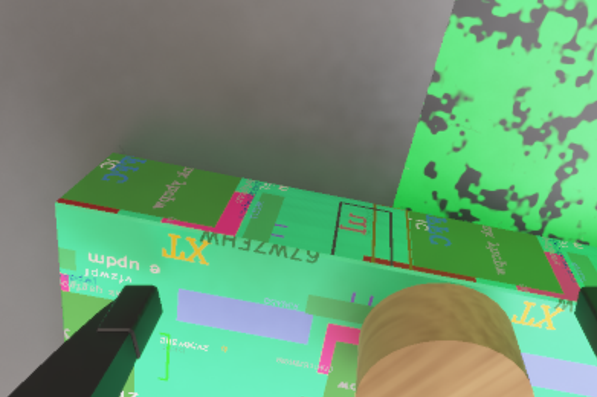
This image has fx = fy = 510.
Right now, the box near (330, 260) is 0.015 meters from the gripper tips.
You point straight at the cylinder near (445, 358) after moving 0.019 meters to the right and 0.007 meters down.
